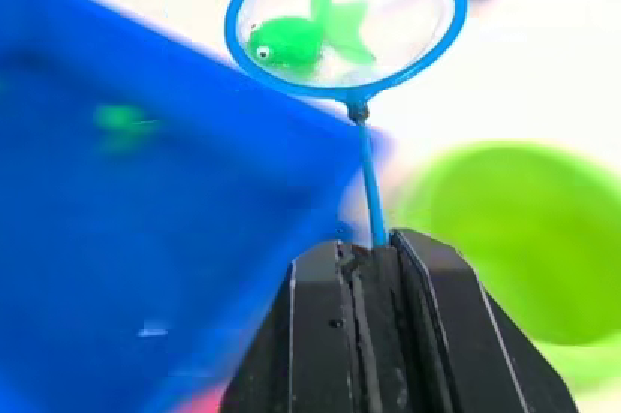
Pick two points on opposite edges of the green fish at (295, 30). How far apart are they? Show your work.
Actual span ≈ 3.7 cm
Opposite edges: (249, 40), (365, 17)
Apparent span = √((365 - 249)² + (40 - 17)²) = 118 px
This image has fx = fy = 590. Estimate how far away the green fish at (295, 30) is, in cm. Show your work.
Distance = focal length × actual span / apparent span = 590 × 3.7 / 118 = 18.5 cm
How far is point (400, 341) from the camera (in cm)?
7.0
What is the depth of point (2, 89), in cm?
36.6
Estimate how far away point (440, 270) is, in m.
0.074
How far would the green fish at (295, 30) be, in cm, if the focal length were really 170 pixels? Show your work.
Distance = focal length × actual span / apparent span = 170 × 3.7 / 118 = 5.3 cm
